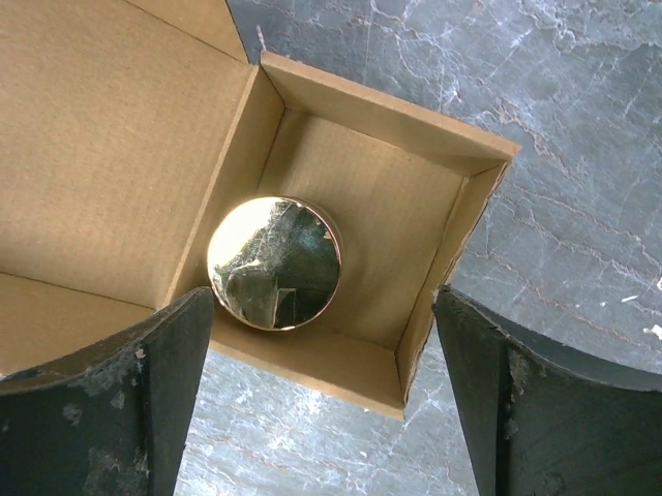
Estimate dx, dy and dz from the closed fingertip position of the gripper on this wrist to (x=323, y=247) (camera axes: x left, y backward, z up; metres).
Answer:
(0.000, -0.010, 0.019)

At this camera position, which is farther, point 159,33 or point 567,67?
point 567,67

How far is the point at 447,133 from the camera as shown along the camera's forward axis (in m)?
0.15

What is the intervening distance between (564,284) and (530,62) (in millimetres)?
112

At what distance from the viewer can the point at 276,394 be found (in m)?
0.22

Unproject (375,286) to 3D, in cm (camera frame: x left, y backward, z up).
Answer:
(-2.4, -20.8, -2.0)

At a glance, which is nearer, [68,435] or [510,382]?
[68,435]

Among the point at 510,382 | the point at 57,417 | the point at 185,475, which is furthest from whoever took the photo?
the point at 185,475

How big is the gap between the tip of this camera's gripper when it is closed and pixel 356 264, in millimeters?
61

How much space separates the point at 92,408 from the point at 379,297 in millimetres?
152

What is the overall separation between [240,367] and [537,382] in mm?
171

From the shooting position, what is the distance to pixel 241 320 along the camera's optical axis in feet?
0.59

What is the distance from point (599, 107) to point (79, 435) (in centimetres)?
23.8

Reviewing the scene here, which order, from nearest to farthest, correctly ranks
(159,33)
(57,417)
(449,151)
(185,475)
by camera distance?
(57,417), (159,33), (449,151), (185,475)

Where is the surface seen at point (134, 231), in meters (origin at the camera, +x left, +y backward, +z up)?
(0.072, -0.149, 0.006)

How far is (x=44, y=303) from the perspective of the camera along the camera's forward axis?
0.454 feet

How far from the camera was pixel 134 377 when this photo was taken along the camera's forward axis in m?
0.09

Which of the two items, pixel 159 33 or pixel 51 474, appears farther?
pixel 159 33

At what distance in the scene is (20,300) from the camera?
0.14 m

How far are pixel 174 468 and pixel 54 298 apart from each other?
0.249ft

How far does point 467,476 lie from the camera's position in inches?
8.65

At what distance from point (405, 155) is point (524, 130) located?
0.06 metres

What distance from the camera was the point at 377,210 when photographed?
0.20 metres

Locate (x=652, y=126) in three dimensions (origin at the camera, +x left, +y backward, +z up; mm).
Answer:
(-157, -195, 60)

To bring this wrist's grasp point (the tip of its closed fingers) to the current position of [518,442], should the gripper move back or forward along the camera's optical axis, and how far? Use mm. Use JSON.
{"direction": "back", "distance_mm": 62}

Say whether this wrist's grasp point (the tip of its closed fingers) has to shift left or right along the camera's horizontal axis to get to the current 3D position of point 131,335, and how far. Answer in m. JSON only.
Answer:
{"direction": "left", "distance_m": 0.047}

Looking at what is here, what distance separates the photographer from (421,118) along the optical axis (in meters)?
0.14
